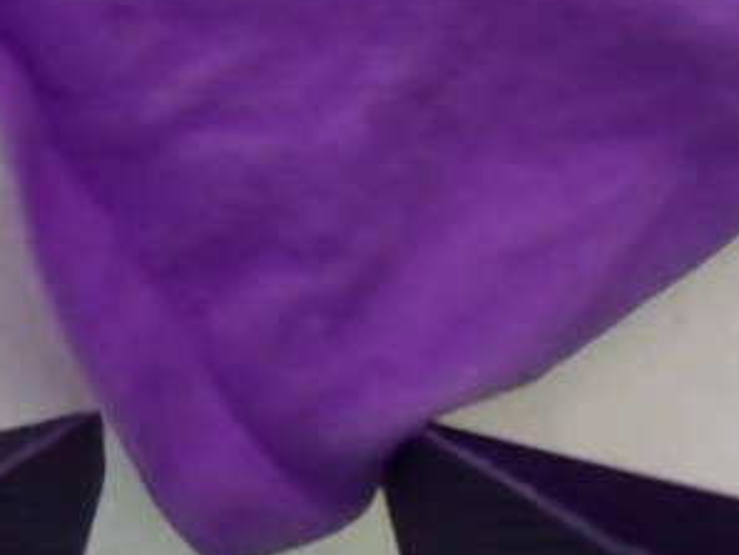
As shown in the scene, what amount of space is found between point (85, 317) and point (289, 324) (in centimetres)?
2.3

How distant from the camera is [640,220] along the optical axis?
0.10 meters

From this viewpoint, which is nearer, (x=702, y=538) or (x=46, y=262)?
(x=702, y=538)

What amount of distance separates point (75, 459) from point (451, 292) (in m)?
0.05

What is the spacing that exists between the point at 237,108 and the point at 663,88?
0.168 ft

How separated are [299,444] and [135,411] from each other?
2.0 centimetres

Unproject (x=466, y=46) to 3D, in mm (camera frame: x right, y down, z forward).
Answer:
(11, -26, 94)

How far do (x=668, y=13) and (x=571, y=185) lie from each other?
24 mm

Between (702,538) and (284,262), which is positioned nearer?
(702,538)

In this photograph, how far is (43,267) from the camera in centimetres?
9.1

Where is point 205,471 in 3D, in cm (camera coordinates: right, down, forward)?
(-1.9, 2.3, 9.8)

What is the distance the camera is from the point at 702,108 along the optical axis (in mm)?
100

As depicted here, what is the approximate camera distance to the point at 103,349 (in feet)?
0.31

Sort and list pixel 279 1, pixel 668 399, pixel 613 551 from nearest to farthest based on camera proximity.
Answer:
1. pixel 613 551
2. pixel 279 1
3. pixel 668 399

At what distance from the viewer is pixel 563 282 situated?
0.339 feet

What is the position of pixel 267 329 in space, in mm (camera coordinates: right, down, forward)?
(-12, 6, 99)

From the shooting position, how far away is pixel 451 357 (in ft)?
0.34

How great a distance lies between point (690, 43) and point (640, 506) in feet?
0.19

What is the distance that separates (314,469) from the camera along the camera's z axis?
0.10 m

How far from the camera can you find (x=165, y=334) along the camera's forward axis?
3.80 inches

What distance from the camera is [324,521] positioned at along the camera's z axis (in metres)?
0.11

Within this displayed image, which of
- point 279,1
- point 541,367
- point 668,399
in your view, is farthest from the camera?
point 668,399
